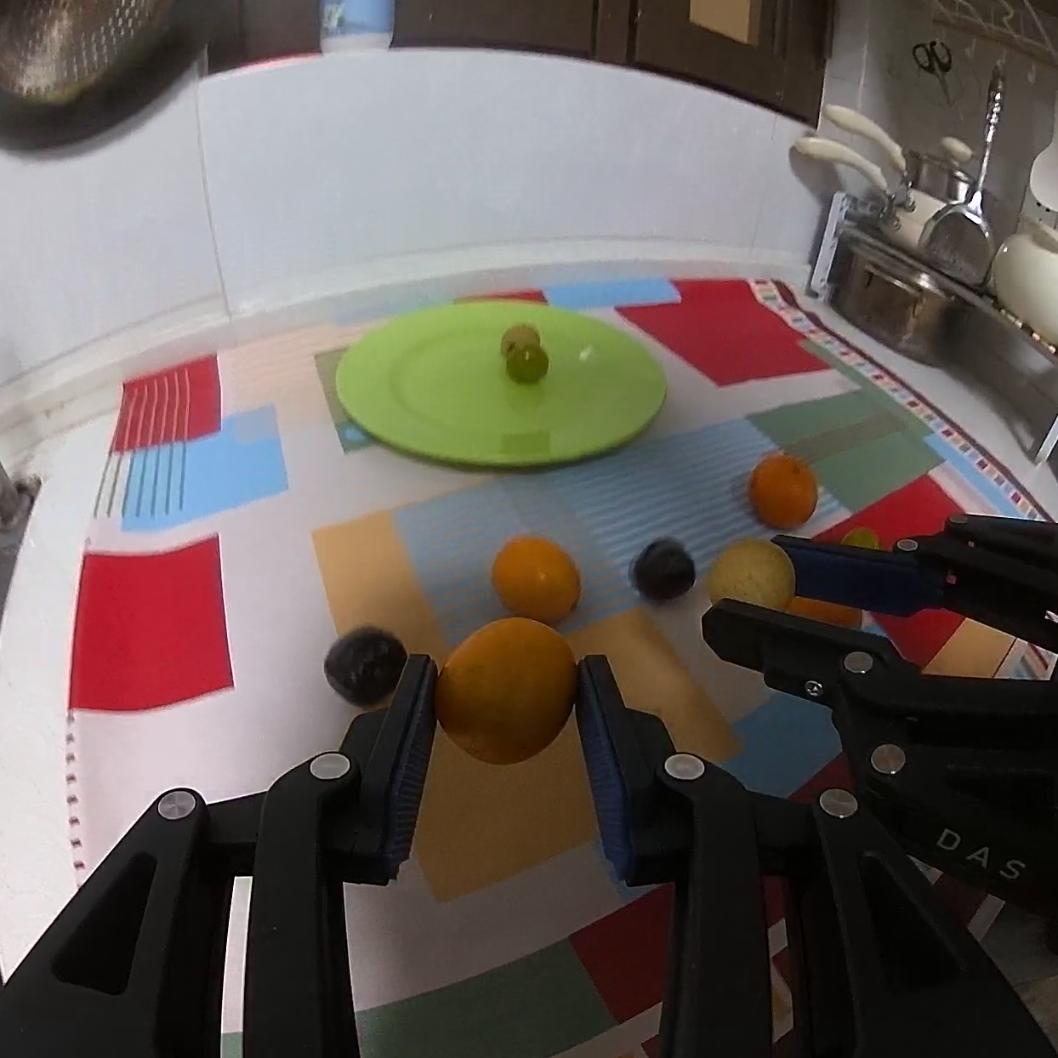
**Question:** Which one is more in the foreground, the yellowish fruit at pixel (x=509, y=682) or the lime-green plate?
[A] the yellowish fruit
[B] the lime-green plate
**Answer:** A

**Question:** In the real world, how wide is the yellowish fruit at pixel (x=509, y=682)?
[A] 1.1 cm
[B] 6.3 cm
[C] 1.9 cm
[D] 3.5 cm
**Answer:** D

